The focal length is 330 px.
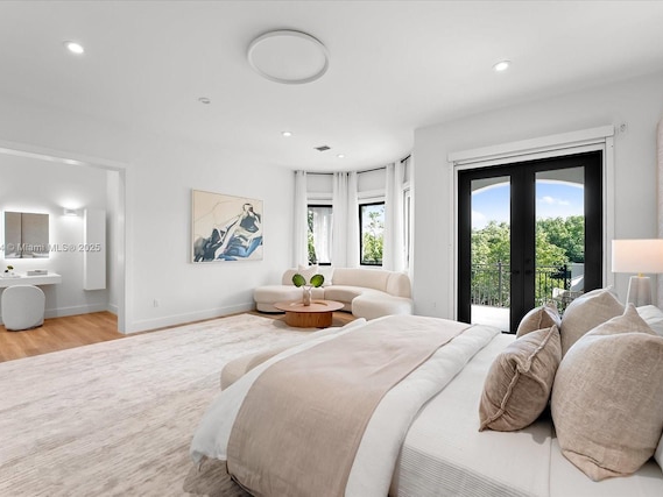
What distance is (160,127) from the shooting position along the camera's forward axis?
14.9 feet

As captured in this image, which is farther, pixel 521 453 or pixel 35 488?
pixel 35 488

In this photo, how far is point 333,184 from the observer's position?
23.5 ft

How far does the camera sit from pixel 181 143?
16.8 feet

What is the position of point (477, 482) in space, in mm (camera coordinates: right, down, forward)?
(446, 719, 1036)

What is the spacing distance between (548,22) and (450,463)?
295 cm

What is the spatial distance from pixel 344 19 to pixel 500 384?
2.47m

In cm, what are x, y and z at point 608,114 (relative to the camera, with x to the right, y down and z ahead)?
(275, -133, 338)

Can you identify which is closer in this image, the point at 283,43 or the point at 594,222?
the point at 283,43

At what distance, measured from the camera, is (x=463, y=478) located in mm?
1057

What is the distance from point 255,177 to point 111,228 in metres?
2.76

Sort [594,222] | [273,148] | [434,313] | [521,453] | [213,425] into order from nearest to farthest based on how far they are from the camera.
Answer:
[521,453], [213,425], [594,222], [434,313], [273,148]

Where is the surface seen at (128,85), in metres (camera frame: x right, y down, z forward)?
(-2.05, -1.65, 3.32)

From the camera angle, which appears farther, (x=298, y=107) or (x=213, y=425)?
(x=298, y=107)

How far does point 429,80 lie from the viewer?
3273 mm

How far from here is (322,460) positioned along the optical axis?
1224mm

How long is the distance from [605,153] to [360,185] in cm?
424

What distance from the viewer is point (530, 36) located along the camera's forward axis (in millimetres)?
2607

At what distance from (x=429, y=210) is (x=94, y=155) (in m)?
4.38

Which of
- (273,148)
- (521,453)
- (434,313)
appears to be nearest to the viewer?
(521,453)

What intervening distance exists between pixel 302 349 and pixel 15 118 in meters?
4.18

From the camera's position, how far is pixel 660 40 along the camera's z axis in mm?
2683

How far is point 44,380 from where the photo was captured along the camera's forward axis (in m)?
2.92
